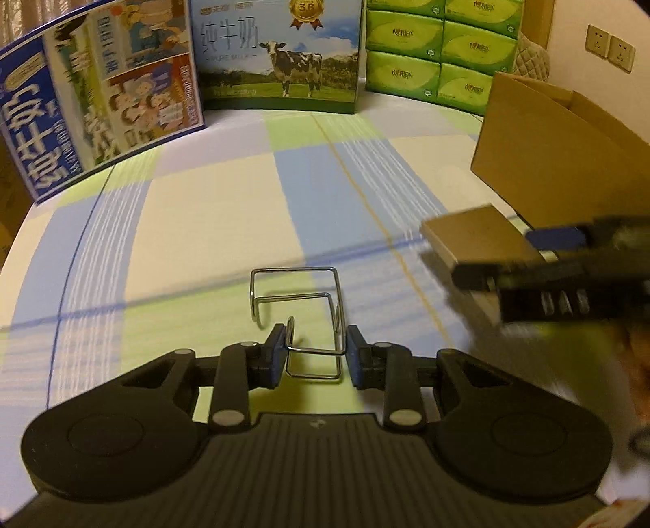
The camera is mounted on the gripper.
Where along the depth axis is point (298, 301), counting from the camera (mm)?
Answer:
201 mm
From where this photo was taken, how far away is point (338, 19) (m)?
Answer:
0.302 m
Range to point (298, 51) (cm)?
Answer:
34.4 cm
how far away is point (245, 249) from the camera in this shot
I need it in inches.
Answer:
9.1 in
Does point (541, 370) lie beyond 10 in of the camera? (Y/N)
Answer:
N
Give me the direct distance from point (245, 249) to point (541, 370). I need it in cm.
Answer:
24.1 cm
